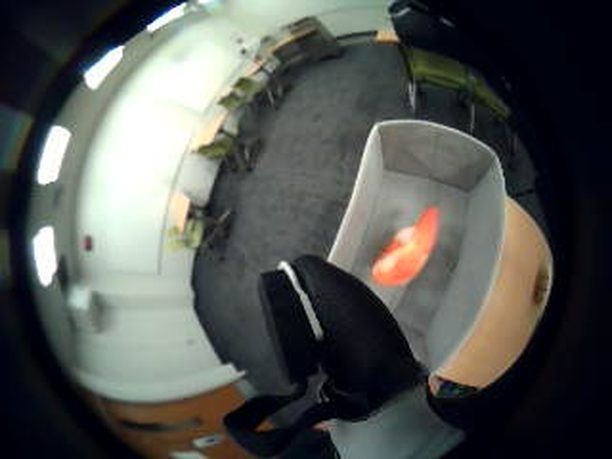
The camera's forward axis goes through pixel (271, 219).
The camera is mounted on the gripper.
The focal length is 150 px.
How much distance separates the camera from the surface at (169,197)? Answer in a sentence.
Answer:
Looking through the camera, the surface at (169,197) is about 83.8 in away.
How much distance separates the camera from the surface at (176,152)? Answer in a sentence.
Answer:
Looking through the camera, the surface at (176,152) is about 79.0 in away.
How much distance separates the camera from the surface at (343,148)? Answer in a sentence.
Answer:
Looking through the camera, the surface at (343,148) is about 45.4 in away.
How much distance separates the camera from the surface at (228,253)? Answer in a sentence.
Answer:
Looking through the camera, the surface at (228,253) is about 74.2 in away.
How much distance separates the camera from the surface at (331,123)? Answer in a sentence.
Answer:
Looking through the camera, the surface at (331,123) is about 50.0 in away.
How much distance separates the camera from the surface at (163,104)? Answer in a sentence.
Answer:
Looking through the camera, the surface at (163,104) is about 63.5 in away.
